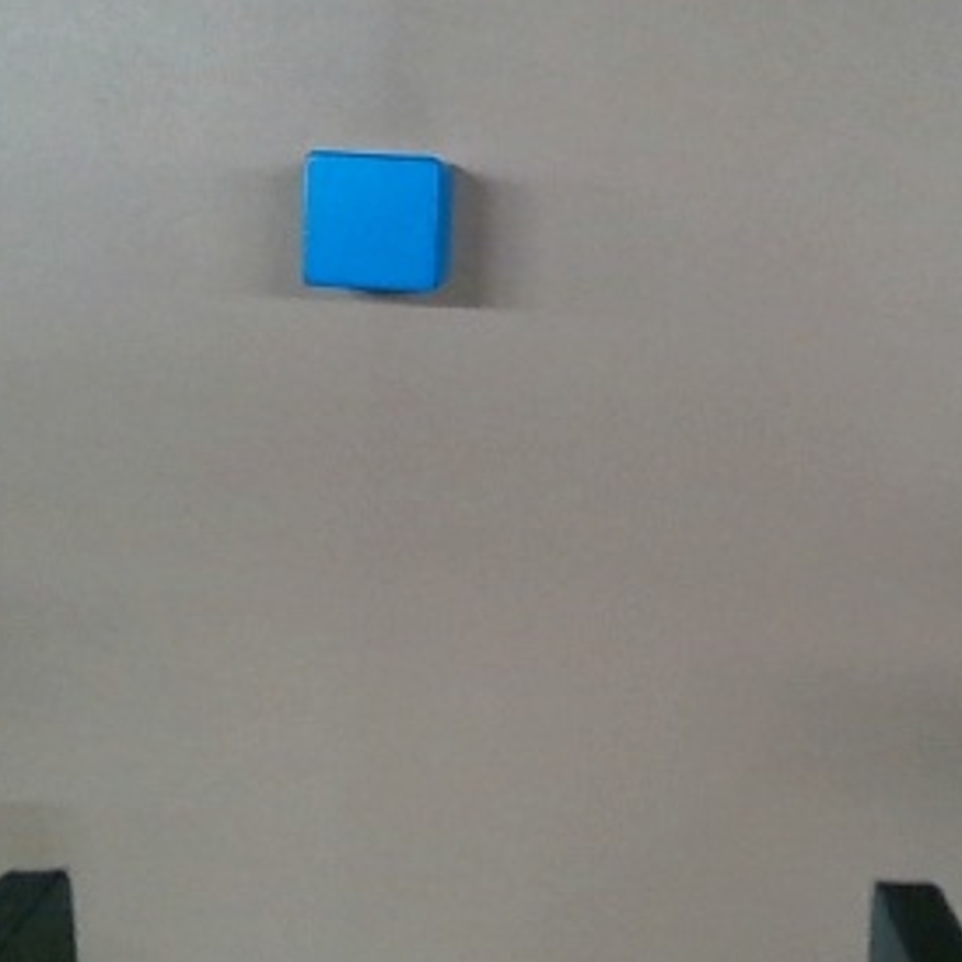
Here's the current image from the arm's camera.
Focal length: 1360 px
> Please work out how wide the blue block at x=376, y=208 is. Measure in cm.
5.2 cm.
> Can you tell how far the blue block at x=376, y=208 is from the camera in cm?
48.9 cm.
